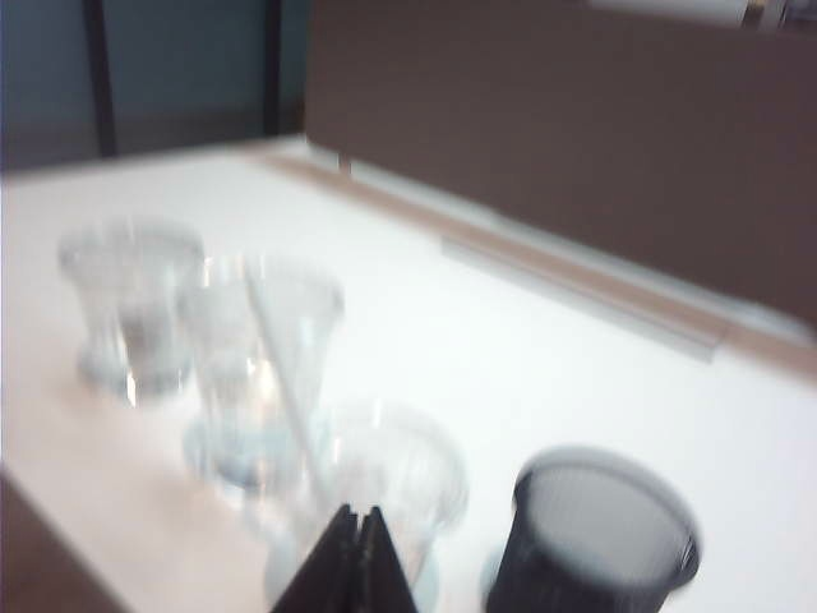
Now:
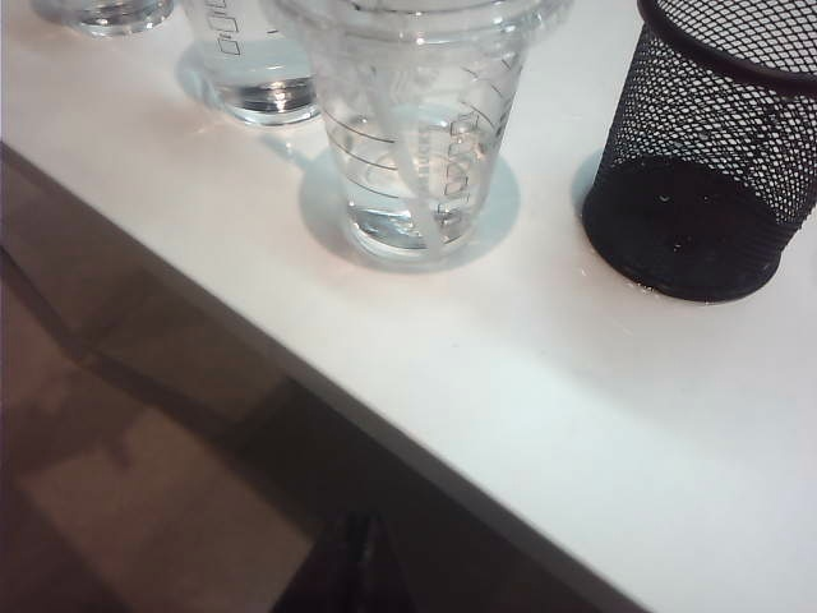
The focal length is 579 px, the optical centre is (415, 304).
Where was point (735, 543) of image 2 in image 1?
out of view
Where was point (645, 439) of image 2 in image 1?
out of view
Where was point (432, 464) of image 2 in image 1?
out of view
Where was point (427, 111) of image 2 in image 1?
hidden
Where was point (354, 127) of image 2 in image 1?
hidden
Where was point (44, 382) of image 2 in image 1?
out of view
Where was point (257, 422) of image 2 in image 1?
out of view
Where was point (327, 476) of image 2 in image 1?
out of view
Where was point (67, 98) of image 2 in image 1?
[90, 462]
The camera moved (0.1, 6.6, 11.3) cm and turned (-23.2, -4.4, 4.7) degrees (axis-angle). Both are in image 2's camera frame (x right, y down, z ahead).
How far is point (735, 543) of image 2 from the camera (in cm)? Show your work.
In image 1: out of view, so can't triangulate
Depth by eye ≈ 18.0 cm
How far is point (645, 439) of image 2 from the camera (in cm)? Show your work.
In image 1: out of view, so can't triangulate
Depth by eye ≈ 20.0 cm
